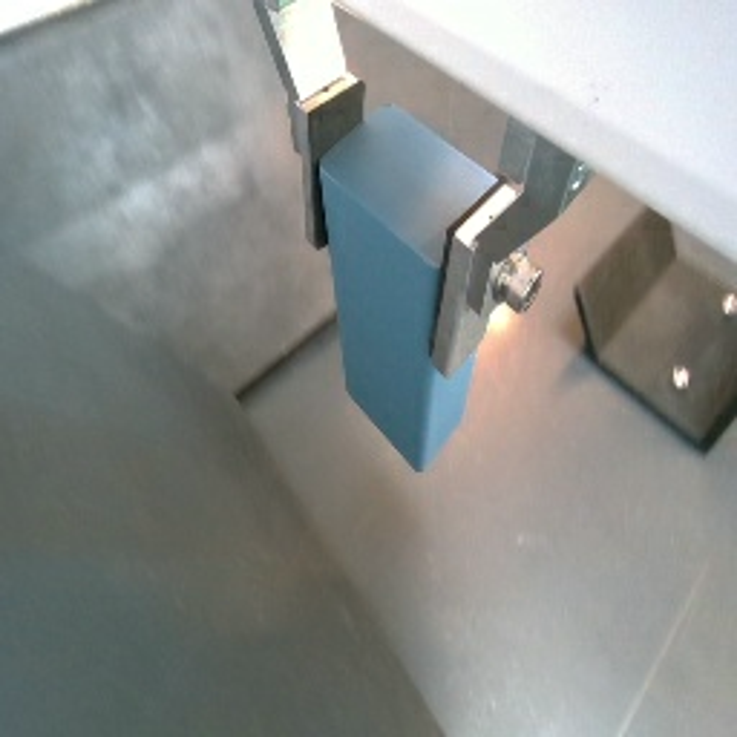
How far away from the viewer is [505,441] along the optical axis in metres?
0.290

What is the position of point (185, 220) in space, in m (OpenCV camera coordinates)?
(-0.114, -0.075, 0.295)

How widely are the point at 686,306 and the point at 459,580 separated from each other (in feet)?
0.777

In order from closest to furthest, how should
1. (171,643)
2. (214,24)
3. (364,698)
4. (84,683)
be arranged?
(84,683), (171,643), (364,698), (214,24)

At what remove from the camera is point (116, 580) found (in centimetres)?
15.5

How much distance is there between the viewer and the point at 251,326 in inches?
12.25

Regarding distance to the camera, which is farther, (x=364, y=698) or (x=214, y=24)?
(x=214, y=24)

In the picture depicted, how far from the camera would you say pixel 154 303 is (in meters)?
0.286

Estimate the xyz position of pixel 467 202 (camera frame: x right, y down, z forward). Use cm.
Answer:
(3.2, -3.7, 13.3)

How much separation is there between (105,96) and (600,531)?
14.12 inches

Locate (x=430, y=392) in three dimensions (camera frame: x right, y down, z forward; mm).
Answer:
(26, 6, 167)

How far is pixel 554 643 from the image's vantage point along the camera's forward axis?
23.2cm

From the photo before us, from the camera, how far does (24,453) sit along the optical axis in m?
0.167

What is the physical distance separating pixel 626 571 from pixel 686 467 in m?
0.073

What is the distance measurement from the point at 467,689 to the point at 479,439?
4.43 inches

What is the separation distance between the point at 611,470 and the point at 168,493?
0.830 feet

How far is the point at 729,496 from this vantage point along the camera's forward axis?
266 millimetres

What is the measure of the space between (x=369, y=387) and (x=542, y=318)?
0.633 feet

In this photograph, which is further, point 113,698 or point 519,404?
point 519,404

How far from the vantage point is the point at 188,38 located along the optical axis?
0.300 metres

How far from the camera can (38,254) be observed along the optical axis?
0.262 metres

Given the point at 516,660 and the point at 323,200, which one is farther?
the point at 516,660

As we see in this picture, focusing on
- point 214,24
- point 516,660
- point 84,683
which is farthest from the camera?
point 214,24
